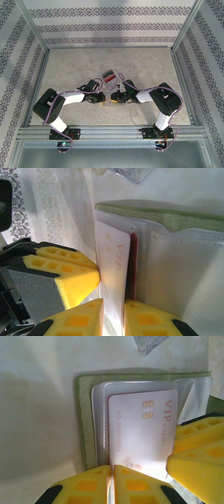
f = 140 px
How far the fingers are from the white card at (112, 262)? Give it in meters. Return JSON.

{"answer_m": 0.029}

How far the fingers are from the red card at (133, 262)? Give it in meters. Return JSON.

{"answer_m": 0.033}

